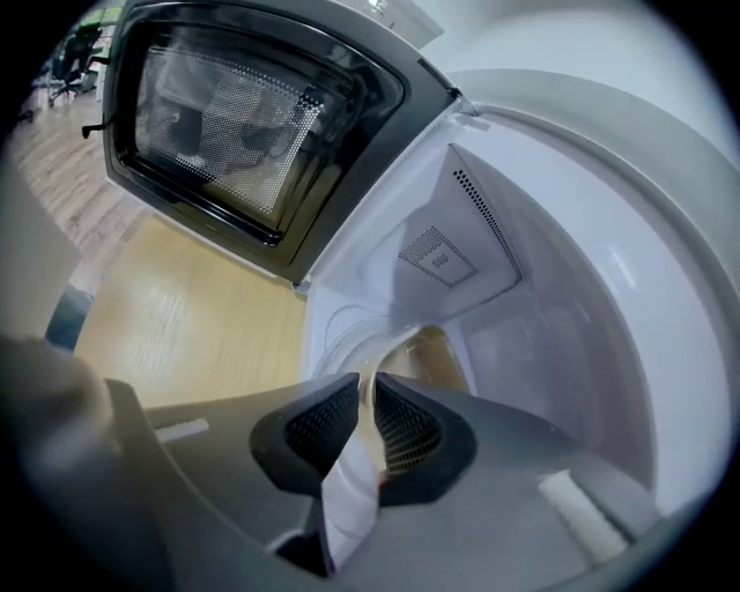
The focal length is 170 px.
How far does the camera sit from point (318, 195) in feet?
0.428

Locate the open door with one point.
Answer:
(250, 117)

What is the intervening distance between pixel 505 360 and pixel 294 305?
33.5cm

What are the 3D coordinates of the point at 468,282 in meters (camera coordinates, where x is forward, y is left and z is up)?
(0.255, -0.156, 0.013)

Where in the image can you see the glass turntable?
(337, 337)

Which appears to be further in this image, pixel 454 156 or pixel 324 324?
pixel 324 324

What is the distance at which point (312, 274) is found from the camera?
19.6 centimetres

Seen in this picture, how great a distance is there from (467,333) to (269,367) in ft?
1.038

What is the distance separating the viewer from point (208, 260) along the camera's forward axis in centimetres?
16.2

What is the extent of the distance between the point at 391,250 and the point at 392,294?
0.080 meters

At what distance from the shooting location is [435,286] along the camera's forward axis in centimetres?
26.2

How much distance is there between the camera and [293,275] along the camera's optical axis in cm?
20.0

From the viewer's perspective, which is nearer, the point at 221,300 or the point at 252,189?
the point at 252,189

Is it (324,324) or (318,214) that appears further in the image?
(324,324)

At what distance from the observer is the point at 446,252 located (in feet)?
0.664

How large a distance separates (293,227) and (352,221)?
0.058 metres

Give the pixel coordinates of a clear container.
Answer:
(430, 352)

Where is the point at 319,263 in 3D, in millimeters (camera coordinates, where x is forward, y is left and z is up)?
(183, 54, 30)

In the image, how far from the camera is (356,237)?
0.497ft

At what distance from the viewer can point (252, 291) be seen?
185 millimetres
